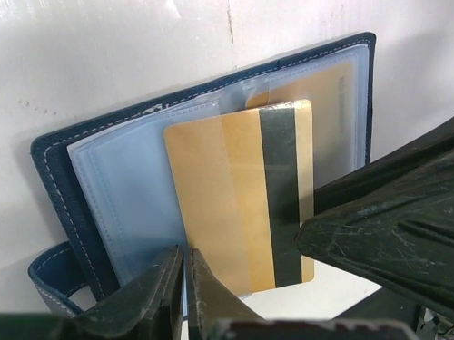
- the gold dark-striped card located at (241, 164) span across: 57 mm
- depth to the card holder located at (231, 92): 137 mm
